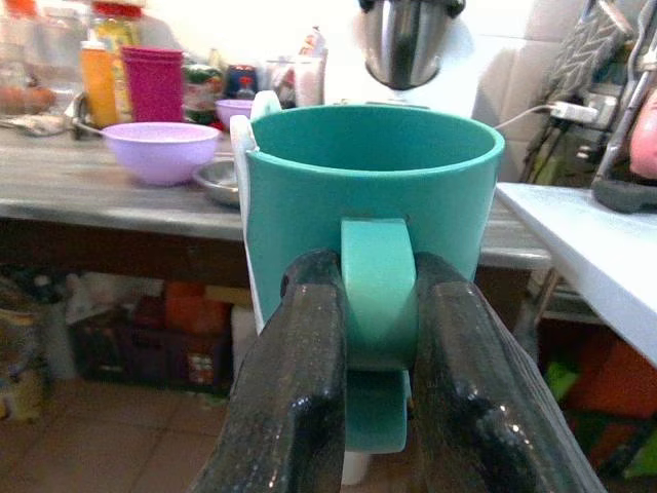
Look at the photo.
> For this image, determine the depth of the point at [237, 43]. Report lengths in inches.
The depth is 41.0 inches.
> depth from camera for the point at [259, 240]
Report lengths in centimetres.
The camera is 11.6 centimetres from the point at [259, 240].
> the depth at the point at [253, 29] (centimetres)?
102.8 centimetres from the camera.
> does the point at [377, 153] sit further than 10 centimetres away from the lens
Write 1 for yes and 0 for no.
1
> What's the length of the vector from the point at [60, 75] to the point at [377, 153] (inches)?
It's about 44.8 inches.
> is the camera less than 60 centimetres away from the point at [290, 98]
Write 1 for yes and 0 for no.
0
